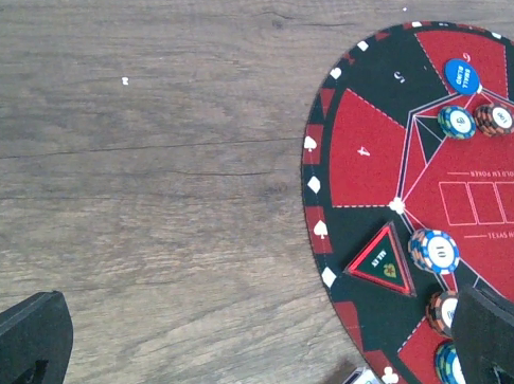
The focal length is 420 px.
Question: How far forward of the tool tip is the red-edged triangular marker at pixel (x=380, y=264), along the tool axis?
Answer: About 22.7 cm

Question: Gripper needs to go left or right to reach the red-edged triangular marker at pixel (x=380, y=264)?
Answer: Right

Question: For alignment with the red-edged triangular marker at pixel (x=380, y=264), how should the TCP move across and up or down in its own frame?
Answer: Right: 10.8 cm / down: 16.8 cm

